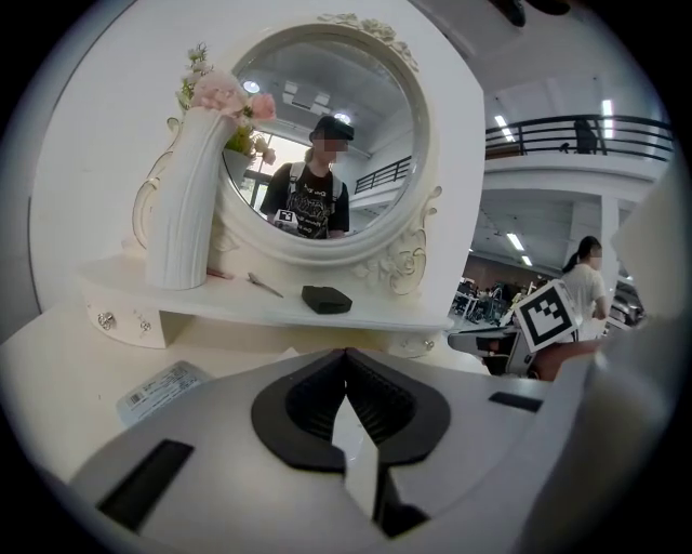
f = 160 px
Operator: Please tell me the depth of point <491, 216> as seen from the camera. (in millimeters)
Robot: 3104
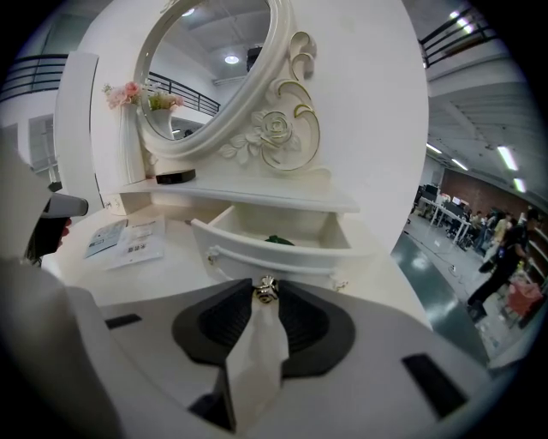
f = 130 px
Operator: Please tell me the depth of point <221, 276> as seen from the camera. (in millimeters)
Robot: 126
